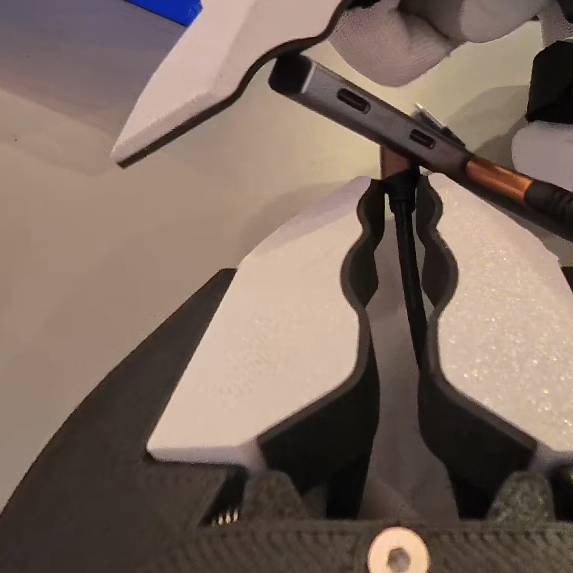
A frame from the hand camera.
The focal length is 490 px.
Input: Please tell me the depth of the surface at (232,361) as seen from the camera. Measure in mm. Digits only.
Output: 81
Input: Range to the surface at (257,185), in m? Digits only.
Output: 0.259
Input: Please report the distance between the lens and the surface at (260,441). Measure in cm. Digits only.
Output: 6.9
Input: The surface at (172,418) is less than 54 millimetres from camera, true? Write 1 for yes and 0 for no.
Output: 0
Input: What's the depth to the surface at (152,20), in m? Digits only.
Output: 0.313
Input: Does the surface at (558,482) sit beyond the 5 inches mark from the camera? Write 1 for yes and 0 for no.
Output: 0
